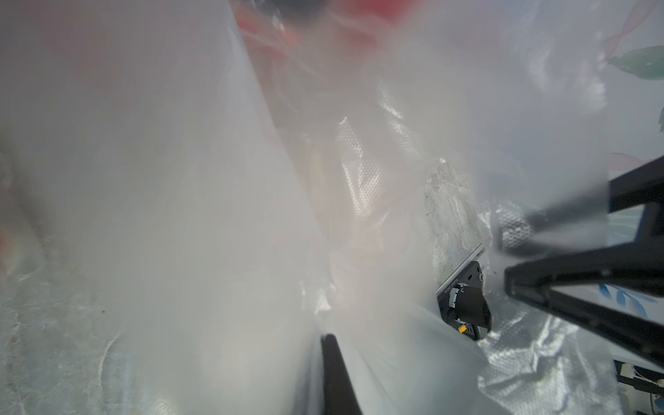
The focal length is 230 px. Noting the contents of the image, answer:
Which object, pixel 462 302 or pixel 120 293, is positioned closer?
pixel 120 293

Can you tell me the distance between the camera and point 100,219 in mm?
212

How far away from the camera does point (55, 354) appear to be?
19.3 centimetres

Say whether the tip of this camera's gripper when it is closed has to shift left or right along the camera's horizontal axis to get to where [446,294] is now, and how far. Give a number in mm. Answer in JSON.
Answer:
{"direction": "right", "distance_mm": 229}

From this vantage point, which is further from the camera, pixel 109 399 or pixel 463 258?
pixel 463 258

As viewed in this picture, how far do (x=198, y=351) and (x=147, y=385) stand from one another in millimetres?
47

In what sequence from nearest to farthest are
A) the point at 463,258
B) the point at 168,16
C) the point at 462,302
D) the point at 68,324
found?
the point at 68,324 < the point at 168,16 < the point at 462,302 < the point at 463,258

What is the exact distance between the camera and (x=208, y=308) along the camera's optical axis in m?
0.251

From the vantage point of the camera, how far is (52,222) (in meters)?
0.198

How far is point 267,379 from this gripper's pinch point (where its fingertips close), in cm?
23.2

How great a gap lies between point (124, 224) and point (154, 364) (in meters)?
0.130

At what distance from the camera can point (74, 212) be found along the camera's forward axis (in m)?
0.204

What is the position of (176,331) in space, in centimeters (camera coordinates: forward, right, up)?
(23.4, -15.2, -11.4)

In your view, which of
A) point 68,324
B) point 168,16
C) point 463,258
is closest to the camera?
point 68,324

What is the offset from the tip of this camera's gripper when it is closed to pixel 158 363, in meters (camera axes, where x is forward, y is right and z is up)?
(0.130, -0.164, -0.088)

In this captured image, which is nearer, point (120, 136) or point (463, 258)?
point (120, 136)

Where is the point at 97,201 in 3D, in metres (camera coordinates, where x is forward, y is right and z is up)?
(0.212, -0.210, 0.009)

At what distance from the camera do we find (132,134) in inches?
8.98

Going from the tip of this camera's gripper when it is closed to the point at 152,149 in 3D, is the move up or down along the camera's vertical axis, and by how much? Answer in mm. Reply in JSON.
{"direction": "up", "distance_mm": 109}

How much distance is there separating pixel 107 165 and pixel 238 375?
0.241 meters

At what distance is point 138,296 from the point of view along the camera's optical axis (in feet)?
0.728

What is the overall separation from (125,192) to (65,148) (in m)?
0.055

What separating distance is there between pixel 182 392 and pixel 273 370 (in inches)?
3.61

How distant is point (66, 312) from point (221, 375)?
14.8 centimetres

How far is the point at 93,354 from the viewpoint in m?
0.204

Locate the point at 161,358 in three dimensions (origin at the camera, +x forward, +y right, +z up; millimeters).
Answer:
(227, -162, -135)

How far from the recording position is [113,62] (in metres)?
0.224
